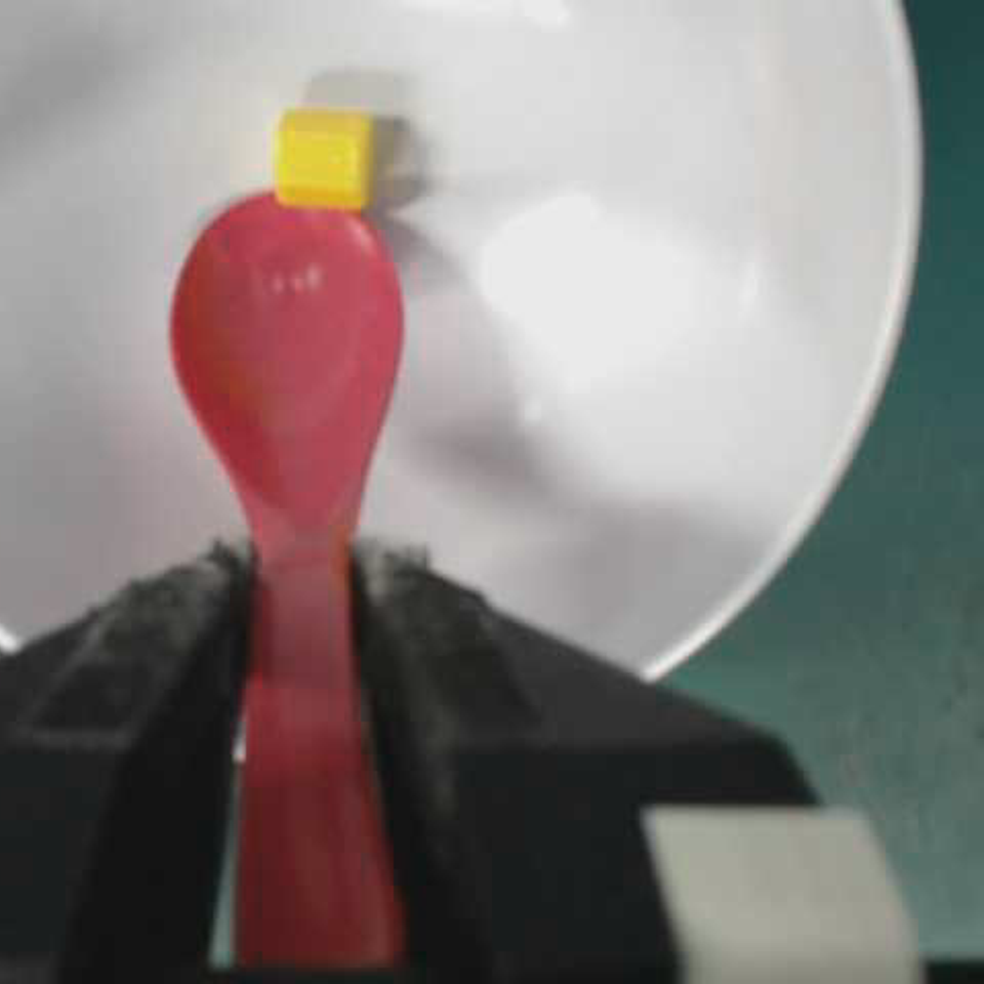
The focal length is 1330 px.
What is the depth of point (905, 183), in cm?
15.6
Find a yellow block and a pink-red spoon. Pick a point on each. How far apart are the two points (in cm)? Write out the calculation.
Yellow block: pixel (322, 156), depth ≈ 19.6 cm
Pink-red spoon: pixel (288, 370), depth ≈ 17.8 cm
Difference across the image ≈ 3.3 cm
Depth difference = 19.6 − 17.8 = 1.8 cm
Total distance = √(difference across the image² + depth difference²) = √(3.3² + 1.8²) = 3.8 cm
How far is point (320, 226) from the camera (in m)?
0.197
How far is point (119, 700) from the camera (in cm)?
9.6
